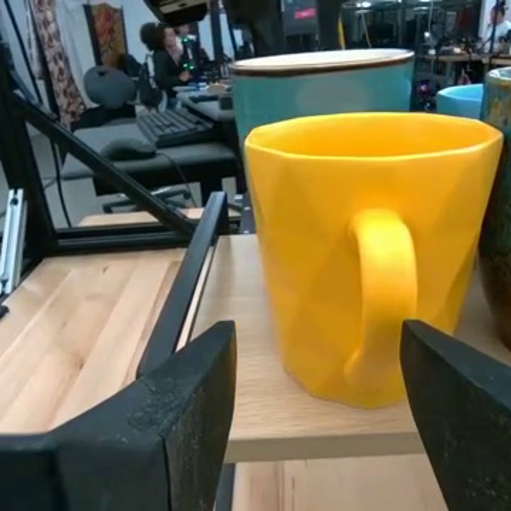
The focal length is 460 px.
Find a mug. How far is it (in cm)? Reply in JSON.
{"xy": [371, 196], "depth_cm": 13.1}
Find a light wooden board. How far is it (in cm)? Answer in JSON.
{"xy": [291, 426], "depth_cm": 17.0}
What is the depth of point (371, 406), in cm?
17.5
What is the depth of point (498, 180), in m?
0.163
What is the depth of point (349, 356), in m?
0.165
